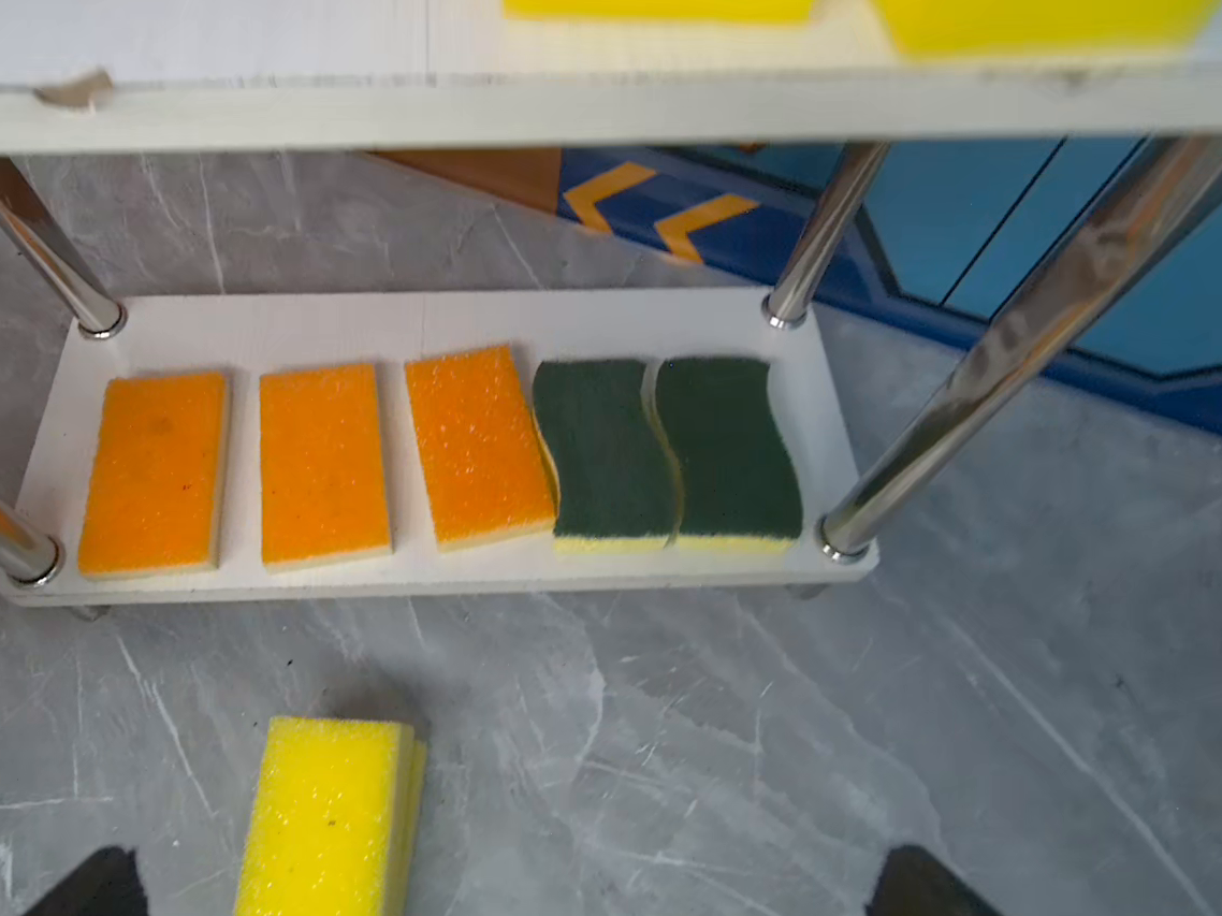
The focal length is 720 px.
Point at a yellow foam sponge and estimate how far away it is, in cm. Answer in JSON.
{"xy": [338, 784], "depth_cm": 36.2}
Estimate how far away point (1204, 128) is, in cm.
17.5
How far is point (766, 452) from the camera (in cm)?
41.9
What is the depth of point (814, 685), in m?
0.45
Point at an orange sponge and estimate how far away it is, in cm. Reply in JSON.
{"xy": [474, 422], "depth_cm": 43.0}
